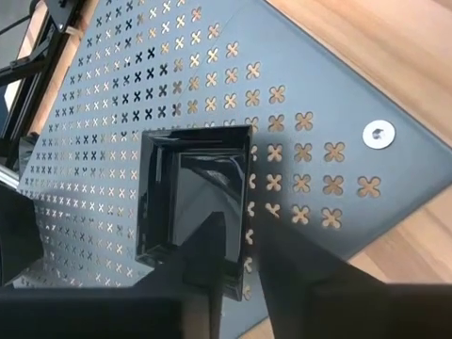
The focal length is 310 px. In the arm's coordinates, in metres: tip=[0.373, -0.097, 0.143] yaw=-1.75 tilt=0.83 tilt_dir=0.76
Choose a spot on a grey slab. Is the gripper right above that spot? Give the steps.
Grey slab: pixel (329, 122)
Spot straight below the gripper: (248, 222)
Gap right in the image ~ 0.028 m
Gap up in the image ~ 0.034 m
Image right, in the arm's axes = (cos(yaw), sin(yaw)) = (cos(-1.75), sin(-1.75)) = (-0.178, -0.984)
Image up, in the arm's axes = (-sin(yaw), cos(yaw)) = (0.984, -0.178)
Move = gap right * image right + gap up * image up = 0.028 * (-0.178, -0.984) + 0.034 * (0.984, -0.178) = (0.028, -0.034) m
Goal = tip + move = (0.373, -0.097) + (0.028, -0.034) = (0.401, -0.131) m
Distance to move = sqrt(0.028**2 + (-0.034)**2) = 0.044 m
Lined up (within 0.02 m)? 0.044 >= 0.02, so no
